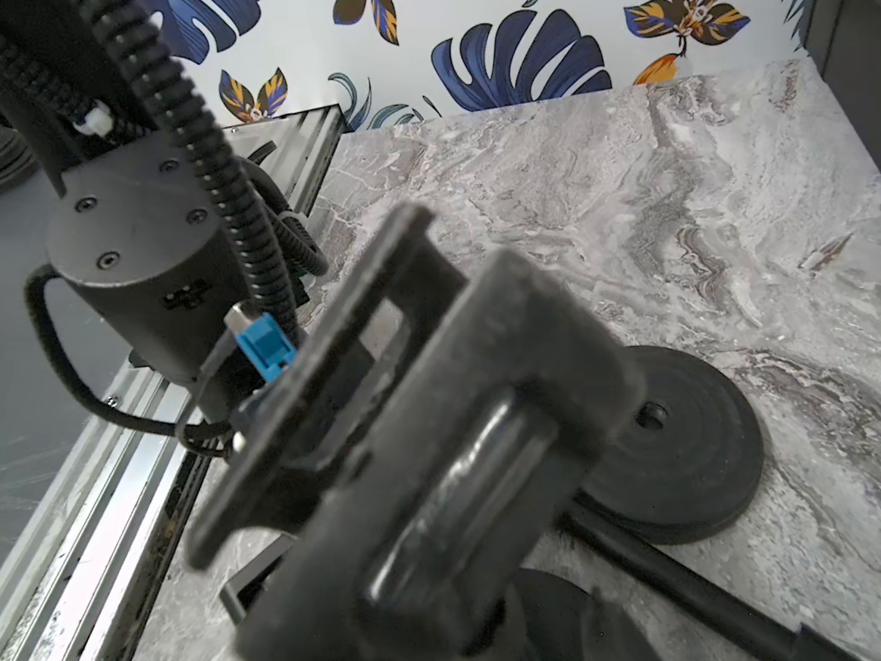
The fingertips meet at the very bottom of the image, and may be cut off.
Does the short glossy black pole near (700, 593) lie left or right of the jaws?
right
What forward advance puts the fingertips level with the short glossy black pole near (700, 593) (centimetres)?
8.8
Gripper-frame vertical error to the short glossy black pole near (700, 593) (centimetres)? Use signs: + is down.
9.7
